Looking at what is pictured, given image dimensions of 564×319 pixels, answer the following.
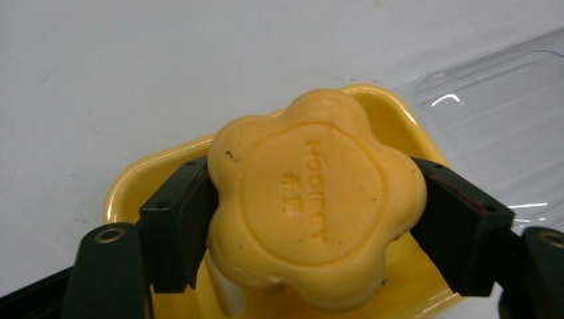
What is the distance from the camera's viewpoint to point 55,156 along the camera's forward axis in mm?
149

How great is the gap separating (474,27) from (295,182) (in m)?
0.207

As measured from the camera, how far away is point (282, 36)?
0.618ft

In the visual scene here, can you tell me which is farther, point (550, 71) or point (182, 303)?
point (550, 71)

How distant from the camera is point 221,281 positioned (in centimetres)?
12.2

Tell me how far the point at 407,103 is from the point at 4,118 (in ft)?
0.743

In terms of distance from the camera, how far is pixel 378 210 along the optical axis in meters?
0.064

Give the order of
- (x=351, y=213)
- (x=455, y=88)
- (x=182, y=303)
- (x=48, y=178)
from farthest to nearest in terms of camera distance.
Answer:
(x=455, y=88)
(x=48, y=178)
(x=182, y=303)
(x=351, y=213)

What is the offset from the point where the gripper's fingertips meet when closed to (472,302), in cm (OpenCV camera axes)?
(7.0, 5.2, 0.5)

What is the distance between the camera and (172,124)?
0.159 m

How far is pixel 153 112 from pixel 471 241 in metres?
0.158

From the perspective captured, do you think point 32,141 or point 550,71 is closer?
point 32,141

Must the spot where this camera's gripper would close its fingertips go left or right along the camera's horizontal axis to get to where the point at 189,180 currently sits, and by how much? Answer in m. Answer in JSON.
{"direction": "left", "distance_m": 0.034}

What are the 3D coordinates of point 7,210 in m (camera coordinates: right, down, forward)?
(-0.132, 0.024, 0.137)

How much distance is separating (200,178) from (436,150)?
9.3cm

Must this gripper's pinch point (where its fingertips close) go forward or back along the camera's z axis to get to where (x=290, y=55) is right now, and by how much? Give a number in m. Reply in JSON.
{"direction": "forward", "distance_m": 0.069}

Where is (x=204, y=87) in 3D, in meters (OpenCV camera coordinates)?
(-0.046, -0.043, 0.170)

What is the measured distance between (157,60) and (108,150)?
0.210 ft

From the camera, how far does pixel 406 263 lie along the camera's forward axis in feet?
0.374

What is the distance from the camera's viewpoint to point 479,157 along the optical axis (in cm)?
15.5

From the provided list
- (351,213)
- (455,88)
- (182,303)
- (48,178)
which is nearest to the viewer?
(351,213)

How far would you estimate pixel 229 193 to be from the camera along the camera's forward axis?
6.7 centimetres

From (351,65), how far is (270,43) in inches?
2.12

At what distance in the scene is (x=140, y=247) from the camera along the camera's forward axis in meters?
0.060

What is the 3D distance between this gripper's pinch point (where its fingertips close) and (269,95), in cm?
7.4

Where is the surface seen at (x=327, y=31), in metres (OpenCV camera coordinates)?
(0.030, -0.086, 0.191)

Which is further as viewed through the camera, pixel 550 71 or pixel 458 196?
pixel 550 71
